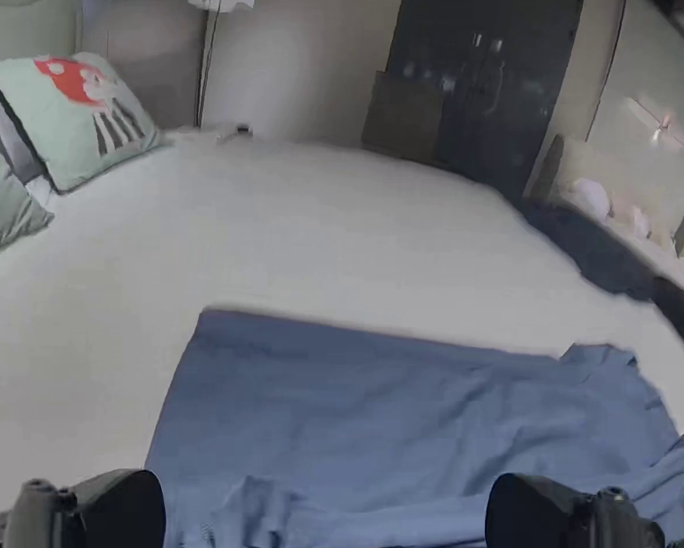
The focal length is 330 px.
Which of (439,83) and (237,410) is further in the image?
(439,83)

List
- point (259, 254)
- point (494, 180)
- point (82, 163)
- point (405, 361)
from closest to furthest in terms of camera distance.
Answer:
point (405, 361) < point (259, 254) < point (82, 163) < point (494, 180)

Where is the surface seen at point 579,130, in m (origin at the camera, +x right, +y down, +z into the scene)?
(2.100, -1.366, 2.323)

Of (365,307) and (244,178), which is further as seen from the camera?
(244,178)

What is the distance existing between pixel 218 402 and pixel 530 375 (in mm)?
310

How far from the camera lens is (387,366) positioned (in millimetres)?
282

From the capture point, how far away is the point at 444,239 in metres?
0.569

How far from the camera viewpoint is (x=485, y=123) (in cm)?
240.0

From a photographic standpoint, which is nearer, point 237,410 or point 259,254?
point 237,410

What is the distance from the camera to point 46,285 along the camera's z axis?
0.280 meters

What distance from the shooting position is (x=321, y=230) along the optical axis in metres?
0.492

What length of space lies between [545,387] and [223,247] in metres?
0.412

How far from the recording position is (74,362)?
213mm

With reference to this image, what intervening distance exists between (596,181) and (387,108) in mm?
2101

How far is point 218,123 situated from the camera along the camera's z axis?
2.258m

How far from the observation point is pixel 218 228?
1.453 feet

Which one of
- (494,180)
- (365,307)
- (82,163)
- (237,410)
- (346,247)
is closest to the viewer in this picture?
(237,410)

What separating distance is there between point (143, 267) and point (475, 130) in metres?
2.747

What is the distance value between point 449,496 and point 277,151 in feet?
2.950

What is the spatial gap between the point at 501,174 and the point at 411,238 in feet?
8.496

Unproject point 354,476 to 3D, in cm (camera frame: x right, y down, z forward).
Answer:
(1.0, 13.3, 19.1)

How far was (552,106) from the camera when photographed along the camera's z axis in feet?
7.403

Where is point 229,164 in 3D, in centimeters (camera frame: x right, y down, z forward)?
(-25.2, -25.7, 71.1)
